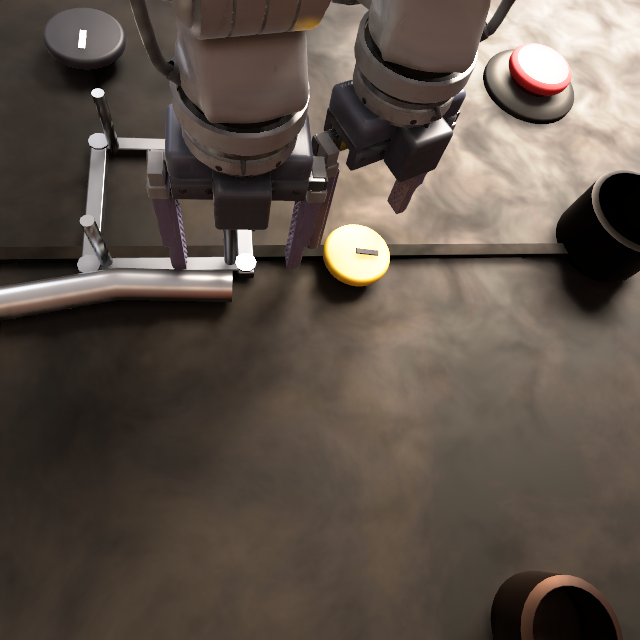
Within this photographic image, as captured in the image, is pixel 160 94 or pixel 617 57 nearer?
pixel 160 94

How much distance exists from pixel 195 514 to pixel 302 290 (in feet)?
0.651

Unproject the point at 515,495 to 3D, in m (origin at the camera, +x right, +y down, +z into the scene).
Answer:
(0.156, 0.140, 0.403)

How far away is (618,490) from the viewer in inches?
16.45

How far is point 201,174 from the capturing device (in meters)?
0.284

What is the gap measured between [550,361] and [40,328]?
0.432 m

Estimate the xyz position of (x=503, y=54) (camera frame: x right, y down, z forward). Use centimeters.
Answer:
(21.4, -31.0, 58.9)

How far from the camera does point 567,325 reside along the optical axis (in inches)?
18.58

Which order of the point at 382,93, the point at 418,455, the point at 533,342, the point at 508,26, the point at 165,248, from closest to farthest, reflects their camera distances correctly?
the point at 382,93, the point at 418,455, the point at 165,248, the point at 533,342, the point at 508,26

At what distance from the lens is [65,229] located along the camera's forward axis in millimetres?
430

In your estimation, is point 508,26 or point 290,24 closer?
point 290,24

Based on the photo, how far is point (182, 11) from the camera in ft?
0.610

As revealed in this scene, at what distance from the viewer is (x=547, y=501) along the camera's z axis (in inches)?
15.94

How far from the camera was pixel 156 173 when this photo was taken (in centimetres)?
29.7

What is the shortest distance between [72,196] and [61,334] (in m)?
0.130

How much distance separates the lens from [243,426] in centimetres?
39.0

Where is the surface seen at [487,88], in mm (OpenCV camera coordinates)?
(191, -263, 574)

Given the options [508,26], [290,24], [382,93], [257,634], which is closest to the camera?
[290,24]

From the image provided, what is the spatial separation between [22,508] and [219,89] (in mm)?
307

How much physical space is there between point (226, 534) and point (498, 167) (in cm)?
44.2

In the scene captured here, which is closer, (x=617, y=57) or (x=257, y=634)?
(x=257, y=634)

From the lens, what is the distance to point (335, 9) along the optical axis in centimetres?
58.9

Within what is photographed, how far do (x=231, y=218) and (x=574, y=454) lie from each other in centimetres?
34.3
